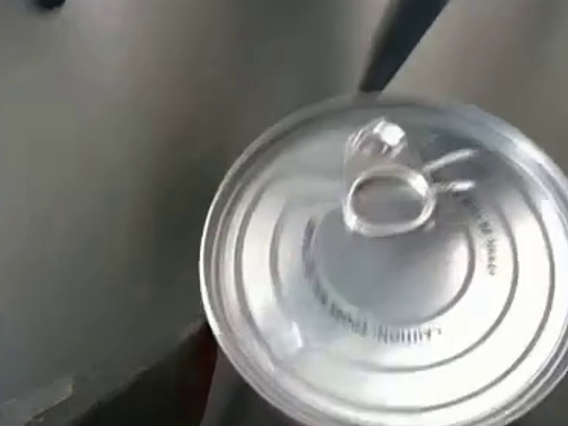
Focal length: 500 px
- What is the Euclidean distance from the gripper fingertips to the round tin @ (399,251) in centimeters? Digits only.
= 2.2
